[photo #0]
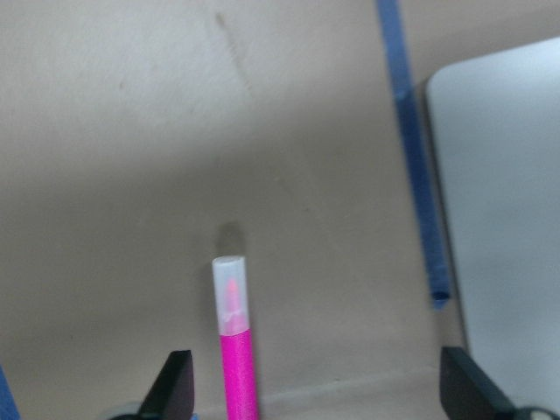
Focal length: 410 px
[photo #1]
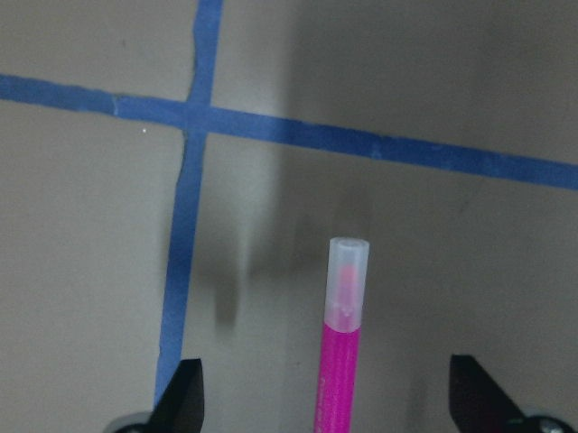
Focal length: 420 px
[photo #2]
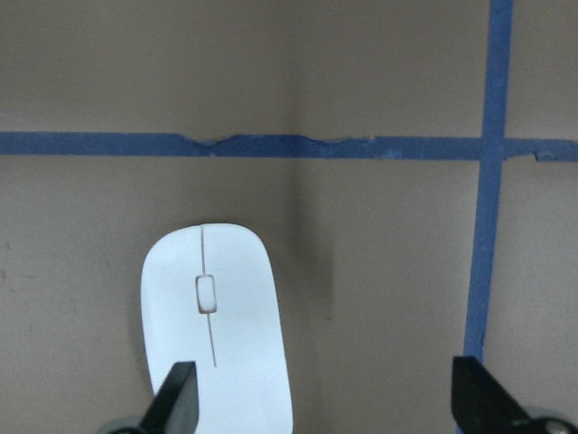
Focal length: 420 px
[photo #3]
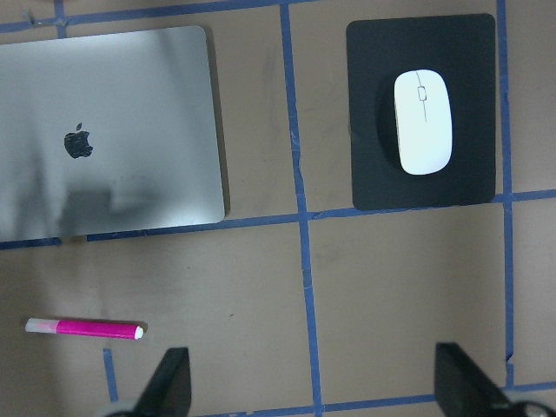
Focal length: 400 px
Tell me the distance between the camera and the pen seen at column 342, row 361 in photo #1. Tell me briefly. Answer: Close to 0.181 m.
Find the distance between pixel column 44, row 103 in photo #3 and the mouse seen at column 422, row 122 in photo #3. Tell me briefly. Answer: Around 0.408 m, point to point.
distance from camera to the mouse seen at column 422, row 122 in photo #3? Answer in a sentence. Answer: The camera is 0.427 m from the mouse seen at column 422, row 122 in photo #3.
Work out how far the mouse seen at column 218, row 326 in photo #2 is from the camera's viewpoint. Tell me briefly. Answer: Estimated at 0.171 m.
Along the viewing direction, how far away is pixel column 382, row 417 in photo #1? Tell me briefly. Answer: Roughly 0.192 m from the viewpoint.
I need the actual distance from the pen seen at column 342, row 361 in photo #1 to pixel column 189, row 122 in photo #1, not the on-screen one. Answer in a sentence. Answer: They're about 0.119 m apart.
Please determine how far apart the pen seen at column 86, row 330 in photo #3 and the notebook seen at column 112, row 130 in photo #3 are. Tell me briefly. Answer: Just about 0.233 m.
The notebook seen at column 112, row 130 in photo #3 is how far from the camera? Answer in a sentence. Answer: Its depth is about 0.444 m.
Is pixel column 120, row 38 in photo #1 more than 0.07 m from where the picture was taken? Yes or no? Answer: yes
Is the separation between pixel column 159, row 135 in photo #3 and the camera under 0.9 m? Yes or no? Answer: yes
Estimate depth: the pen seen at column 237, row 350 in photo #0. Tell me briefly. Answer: Roughly 0.201 m from the viewpoint.
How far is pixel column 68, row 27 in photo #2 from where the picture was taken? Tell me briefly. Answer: 0.176 m.
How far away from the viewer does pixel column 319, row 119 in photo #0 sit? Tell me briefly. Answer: Somewhere near 0.191 m.
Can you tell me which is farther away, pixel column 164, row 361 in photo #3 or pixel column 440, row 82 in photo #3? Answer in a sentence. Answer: Pixel column 440, row 82 in photo #3, it's more distant.
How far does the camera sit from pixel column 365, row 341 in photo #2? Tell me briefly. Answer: 0.198 m.
